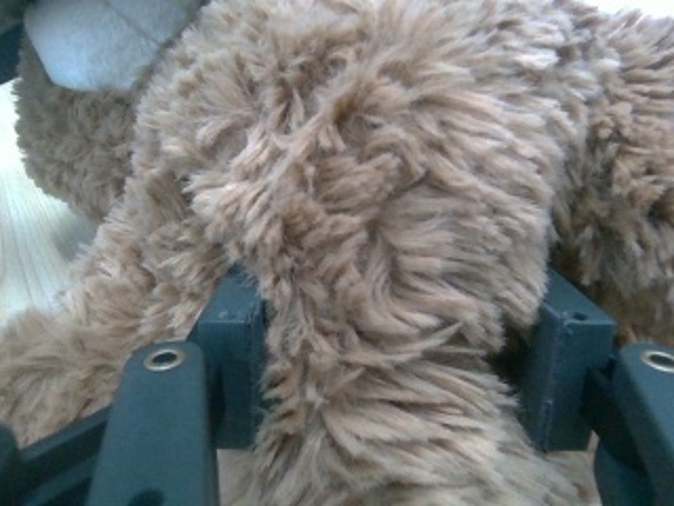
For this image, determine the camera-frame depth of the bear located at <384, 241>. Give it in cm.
7.6 centimeters
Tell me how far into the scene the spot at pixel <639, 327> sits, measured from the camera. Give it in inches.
3.6 inches
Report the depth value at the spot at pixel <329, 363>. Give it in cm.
7.4 centimeters
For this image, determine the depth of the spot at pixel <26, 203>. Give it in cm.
25.8 centimeters
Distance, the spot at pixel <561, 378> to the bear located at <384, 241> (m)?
0.036 meters
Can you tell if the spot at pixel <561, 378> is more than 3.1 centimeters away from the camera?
Yes
